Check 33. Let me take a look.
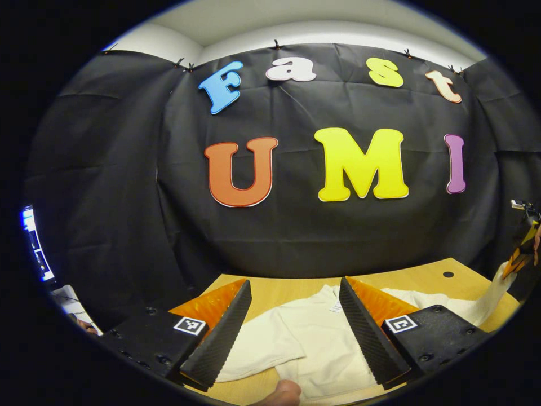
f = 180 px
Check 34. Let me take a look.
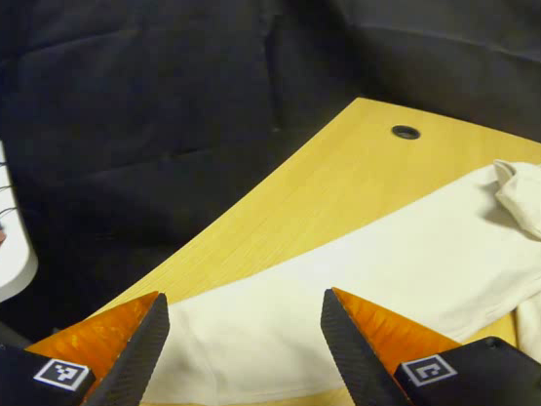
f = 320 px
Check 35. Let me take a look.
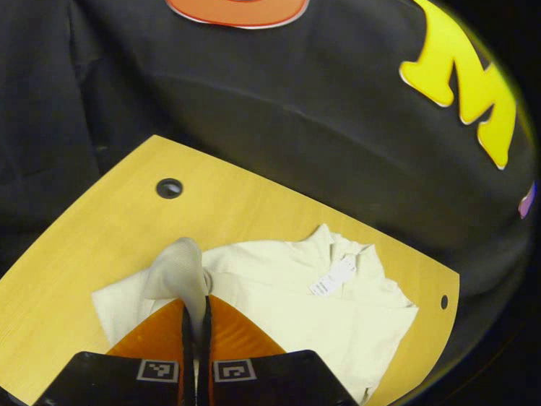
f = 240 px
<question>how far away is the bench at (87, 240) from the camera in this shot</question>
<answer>288 mm</answer>
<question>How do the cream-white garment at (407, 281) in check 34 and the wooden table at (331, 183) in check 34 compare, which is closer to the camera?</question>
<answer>the cream-white garment</answer>
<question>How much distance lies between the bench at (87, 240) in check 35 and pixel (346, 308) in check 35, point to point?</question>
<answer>467 mm</answer>
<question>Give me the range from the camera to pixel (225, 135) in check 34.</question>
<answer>797 mm</answer>
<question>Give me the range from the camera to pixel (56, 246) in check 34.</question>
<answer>773 mm</answer>
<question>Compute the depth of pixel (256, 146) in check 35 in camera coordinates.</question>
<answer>454 mm</answer>
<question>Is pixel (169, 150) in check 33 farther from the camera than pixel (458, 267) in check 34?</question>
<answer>yes</answer>
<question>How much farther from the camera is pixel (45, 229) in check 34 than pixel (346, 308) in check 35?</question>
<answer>375 mm</answer>
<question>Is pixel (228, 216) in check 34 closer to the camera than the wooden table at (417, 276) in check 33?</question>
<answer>yes</answer>
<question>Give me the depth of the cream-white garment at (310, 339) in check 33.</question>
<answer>316 mm</answer>
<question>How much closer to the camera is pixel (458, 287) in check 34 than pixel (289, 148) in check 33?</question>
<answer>402 mm</answer>
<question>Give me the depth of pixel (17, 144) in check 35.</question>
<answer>331 mm</answer>
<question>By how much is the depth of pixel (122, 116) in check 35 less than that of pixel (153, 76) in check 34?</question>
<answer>153 mm</answer>
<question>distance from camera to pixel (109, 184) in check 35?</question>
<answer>377 mm</answer>
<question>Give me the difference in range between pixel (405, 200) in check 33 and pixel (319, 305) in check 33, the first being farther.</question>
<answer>73 mm</answer>
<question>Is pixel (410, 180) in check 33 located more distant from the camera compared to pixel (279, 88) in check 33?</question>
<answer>no</answer>
